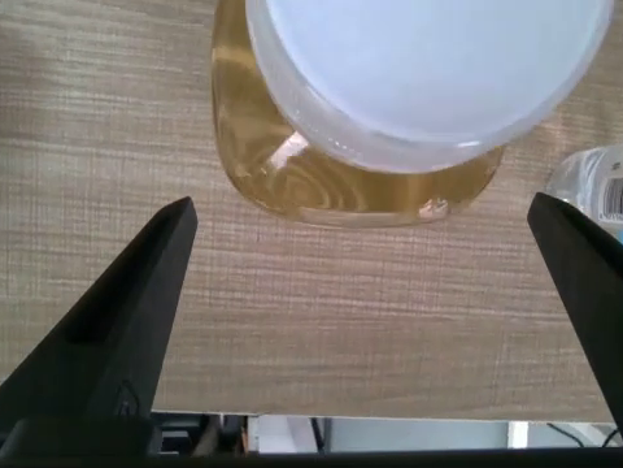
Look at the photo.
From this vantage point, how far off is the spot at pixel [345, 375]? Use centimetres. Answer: 23.5 cm
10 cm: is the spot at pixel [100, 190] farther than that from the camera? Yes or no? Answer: Yes
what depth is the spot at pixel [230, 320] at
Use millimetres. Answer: 228 mm
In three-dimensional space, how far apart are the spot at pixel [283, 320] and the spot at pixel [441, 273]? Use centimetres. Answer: 9.2 cm
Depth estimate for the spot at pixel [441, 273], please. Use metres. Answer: 0.235 m
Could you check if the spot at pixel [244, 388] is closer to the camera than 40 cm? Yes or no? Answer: Yes
